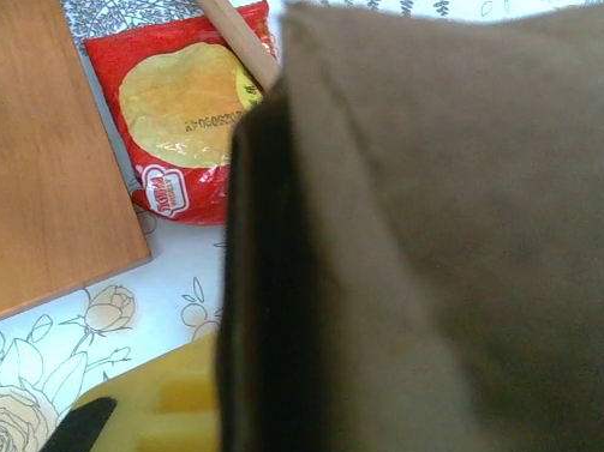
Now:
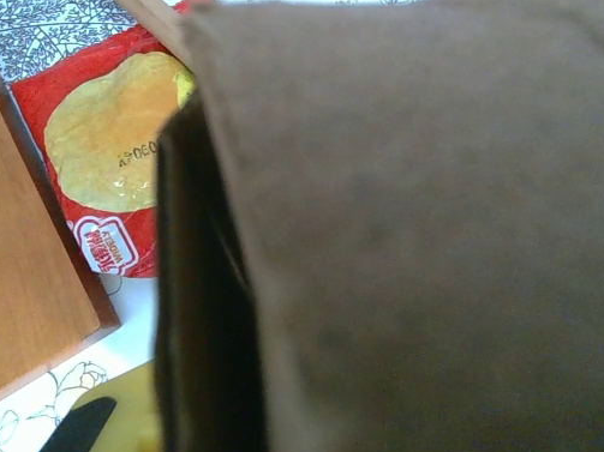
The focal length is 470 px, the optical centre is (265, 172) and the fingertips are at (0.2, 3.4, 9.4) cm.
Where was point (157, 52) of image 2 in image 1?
[220, 45]
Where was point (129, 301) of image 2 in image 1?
[160, 241]
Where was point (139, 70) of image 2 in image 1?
[205, 56]
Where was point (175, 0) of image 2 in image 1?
[231, 4]
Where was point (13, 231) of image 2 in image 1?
[82, 165]
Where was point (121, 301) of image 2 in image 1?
[155, 240]
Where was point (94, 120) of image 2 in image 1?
[165, 88]
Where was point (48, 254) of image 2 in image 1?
[111, 189]
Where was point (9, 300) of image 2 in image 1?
[72, 220]
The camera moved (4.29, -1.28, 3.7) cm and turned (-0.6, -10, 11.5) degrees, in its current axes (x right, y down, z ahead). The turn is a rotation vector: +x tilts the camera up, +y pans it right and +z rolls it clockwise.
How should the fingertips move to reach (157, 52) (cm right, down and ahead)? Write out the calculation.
Match in image 1: (220, 45)
Lens distortion: small
With the camera's turn undone = (220, 45) rotated by (0.6, 10, -11.5) degrees = (277, 44)
Parallax in x = 277 - 157 = 120 px
Pixels from centre = 277 - 265 = 12 px
Depth = (focal length · move right - pixels from centre · move ahead) / parallax = (470 · 4.29 - 12 · 3.7) / 120 = (2016.3 - 44.4) / 120 = 1971.9 / 120 = 16.4 cm
Right of the camera = (x - centre x) · depth / focal length = (157 - 265) · 16.4 / 470 = -3.8 cm
Down from the camera = (y - centre y) · depth / focal length = (52 - 172) · 16.4 / 470 = -4.2 cm
Offset = (right, down, depth) - fingertips = (-3.8, -4.2, 16.4) - (0.2, 3.4, 9.4) = (-4.0, -7.6, 7.0) cm
Between the fingers? no
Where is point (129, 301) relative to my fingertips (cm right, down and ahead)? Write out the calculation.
Match in image 1: (160, 241)
Lens distortion: small
With the camera's turn undone = (160, 241) rotated by (0.6, 10, -11.5) degrees = (258, 246)
Parallax in x = 258 - 129 = 129 px
Pixels from centre = 258 - 265 = -7 px
Depth = (focal length · move right - pixels from centre · move ahead) / parallax = (470 · 4.29 - (-7) · 3.7) / 129 = (2016.3 - (-25.9)) / 129 = 2042.2 / 129 = 15.8 cm
Right of the camera = (x - centre x) · depth / focal length = (129 - 265) · 15.8 / 470 = -4.6 cm
Down from the camera = (y - centre y) · depth / focal length = (301 - 172) · 15.8 / 470 = 4.3 cm
Offset = (right, down, depth) - fingertips = (-4.6, 4.3, 15.8) - (0.2, 3.4, 9.4) = (-4.8, 0.9, 6.4) cm
Between the fingers? no
